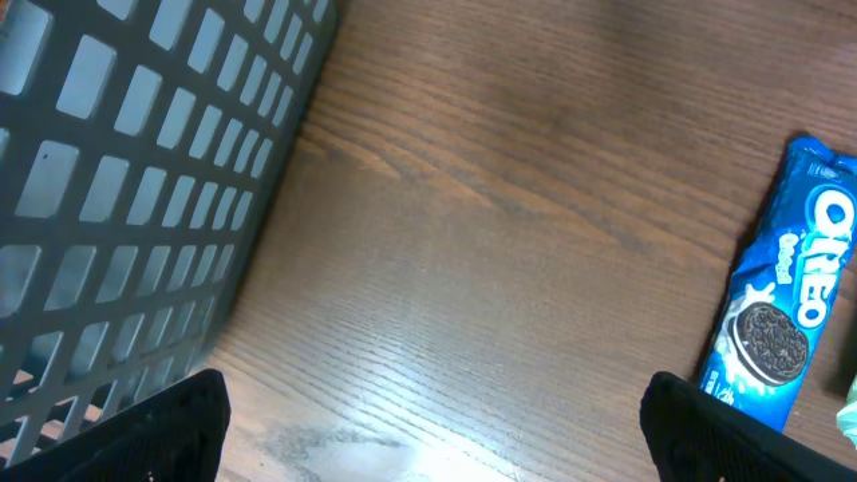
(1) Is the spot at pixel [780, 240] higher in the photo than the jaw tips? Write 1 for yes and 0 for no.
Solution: 1.
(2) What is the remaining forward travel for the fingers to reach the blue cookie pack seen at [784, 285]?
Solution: Around 0.151 m to go.
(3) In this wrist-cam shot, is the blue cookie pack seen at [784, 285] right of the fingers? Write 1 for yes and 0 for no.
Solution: 1
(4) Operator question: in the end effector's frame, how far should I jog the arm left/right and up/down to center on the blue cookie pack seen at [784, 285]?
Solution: You'd move 0.212 m right and 0.065 m down.
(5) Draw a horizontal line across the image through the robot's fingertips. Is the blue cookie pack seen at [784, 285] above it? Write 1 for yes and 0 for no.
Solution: 1.
